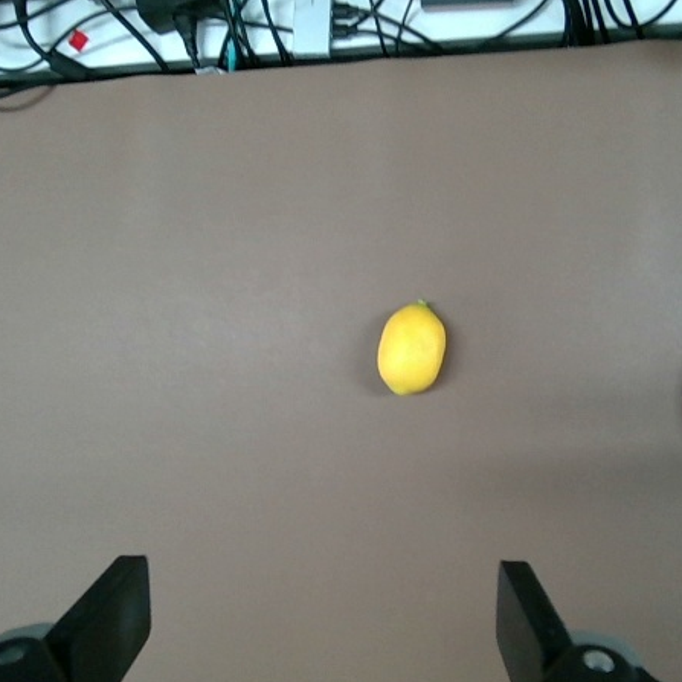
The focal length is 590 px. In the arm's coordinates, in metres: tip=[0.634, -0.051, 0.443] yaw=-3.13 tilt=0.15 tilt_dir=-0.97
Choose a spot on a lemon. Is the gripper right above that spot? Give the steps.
Lemon: pixel (412, 337)
Going straight down, the gripper lands at: (389, 441)
Offset right in the picture ≈ 0.027 m
Offset up in the picture ≈ 0.100 m
Picture right, in the arm's axes = (cos(yaw), sin(yaw)) = (cos(-3.13), sin(-3.13)) = (-1.000, -0.012)
Picture up, in the arm's axes = (-sin(yaw), cos(yaw)) = (0.012, -1.000)
Move = offset right × picture right + offset up × picture up = 0.027 × (-1.000, -0.012) + 0.100 × (0.012, -1.000) = (-0.026, -0.100) m
Target = tip + move = (0.634, -0.051) + (-0.026, -0.100) = (0.608, -0.151) m
Distance to move = √((-0.026)² + (-0.100)²) = 0.103 m
Lined up (within 0.02 m)? 0.103 ≥ 0.02, so no
